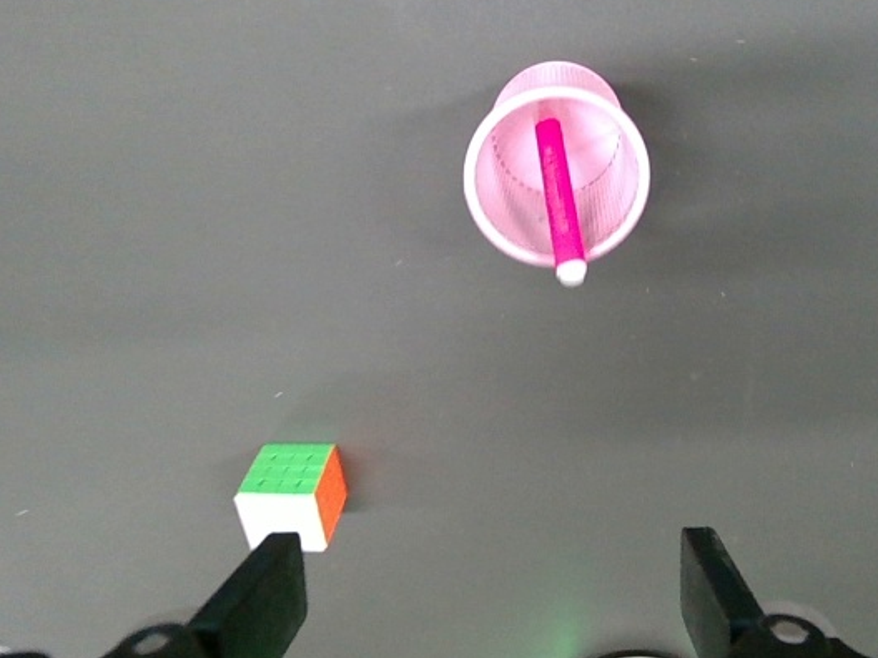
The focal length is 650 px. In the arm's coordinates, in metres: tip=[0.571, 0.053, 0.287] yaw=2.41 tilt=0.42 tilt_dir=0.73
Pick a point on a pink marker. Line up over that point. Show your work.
Pink marker: pixel (569, 255)
Going straight down, the gripper lands at: (531, 266)
Offset right in the picture: about 0.020 m
Offset up in the picture: about 0.012 m
Picture right, in the arm's axes = (cos(yaw), sin(yaw)) = (cos(2.41), sin(2.41)) = (-0.744, 0.668)
Picture up, in the arm's axes = (-sin(yaw), cos(yaw)) = (-0.668, -0.744)
Move = offset right * picture right + offset up * picture up = 0.020 * (-0.744, 0.668) + 0.012 * (-0.668, -0.744) = (-0.023, 0.004) m
Goal = tip + move = (0.571, 0.053) + (-0.023, 0.004) = (0.548, 0.057) m
Length of the move = sqrt((-0.023)^2 + 0.004^2) = 0.023 m
Lined up before the move (within 0.02 m)? 0.023 >= 0.02, so no
